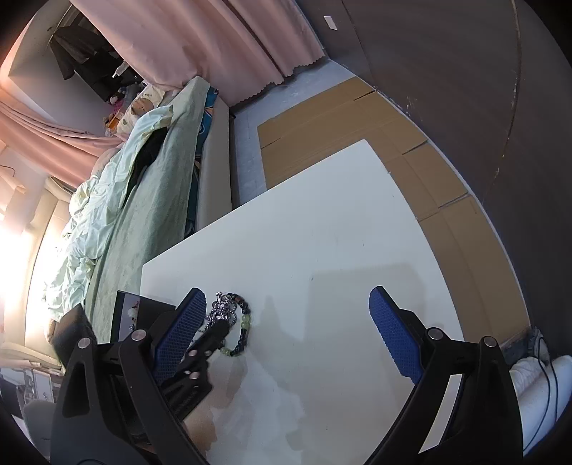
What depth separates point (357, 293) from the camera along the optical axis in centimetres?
17.2

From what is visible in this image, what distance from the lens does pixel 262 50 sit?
3.546ft

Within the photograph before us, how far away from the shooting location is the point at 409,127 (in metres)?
0.723

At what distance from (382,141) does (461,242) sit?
48.9 centimetres

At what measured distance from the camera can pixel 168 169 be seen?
0.600 metres

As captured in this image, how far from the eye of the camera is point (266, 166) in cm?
103.9

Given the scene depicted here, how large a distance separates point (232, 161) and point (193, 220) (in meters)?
0.668

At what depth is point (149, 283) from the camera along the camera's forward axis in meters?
0.341

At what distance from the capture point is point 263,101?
1.400 metres

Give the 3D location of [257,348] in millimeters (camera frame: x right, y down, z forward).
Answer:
(-28, 118, 196)

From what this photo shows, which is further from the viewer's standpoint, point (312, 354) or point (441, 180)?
point (441, 180)

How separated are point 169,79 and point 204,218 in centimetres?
112.2

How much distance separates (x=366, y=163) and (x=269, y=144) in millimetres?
991

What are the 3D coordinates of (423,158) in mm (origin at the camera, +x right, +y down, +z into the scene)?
(489, -252, 648)

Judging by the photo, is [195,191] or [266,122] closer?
[195,191]

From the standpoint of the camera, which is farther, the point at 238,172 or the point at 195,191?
the point at 238,172

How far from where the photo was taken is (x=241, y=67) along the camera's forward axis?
1.184 meters
